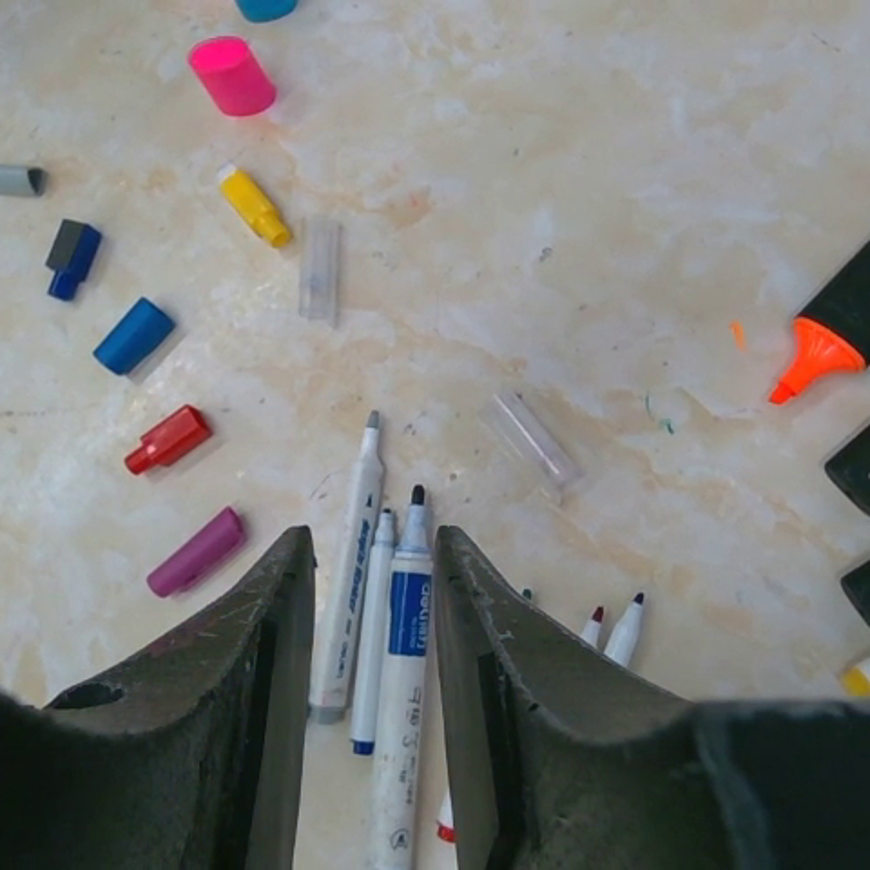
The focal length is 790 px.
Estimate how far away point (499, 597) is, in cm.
10.8
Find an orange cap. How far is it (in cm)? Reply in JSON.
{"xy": [825, 354], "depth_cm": 25.5}
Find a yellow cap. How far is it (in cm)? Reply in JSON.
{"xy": [252, 207], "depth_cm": 31.2}
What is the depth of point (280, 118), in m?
0.33
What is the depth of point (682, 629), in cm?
26.1
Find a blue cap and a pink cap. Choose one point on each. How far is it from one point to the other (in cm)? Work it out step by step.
Blue cap: pixel (142, 330), depth ≈ 31.2 cm
Pink cap: pixel (216, 542), depth ≈ 29.1 cm
Gap across the image ≈ 8.9 cm
Depth gap = 31.2 - 29.1 = 2.1 cm
Straight-line distance = √(gap across the image² + depth gap²) = √(8.9² + 2.1²) = 9.1 cm
